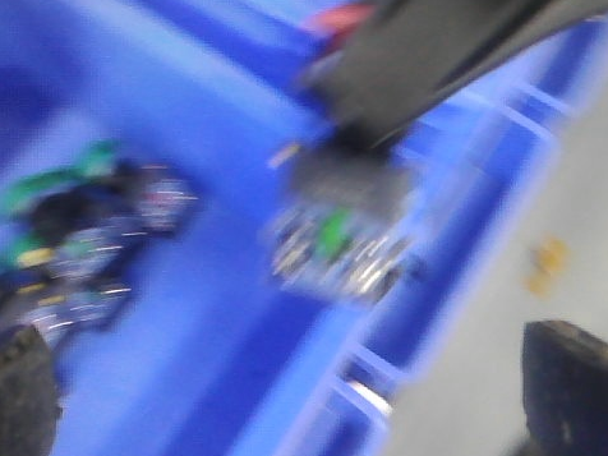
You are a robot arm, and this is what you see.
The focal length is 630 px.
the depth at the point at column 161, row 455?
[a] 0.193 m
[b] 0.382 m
b
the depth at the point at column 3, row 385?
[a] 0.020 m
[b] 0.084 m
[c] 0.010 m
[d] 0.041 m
b
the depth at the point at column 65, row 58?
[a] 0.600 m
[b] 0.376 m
b
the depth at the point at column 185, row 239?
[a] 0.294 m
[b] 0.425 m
b
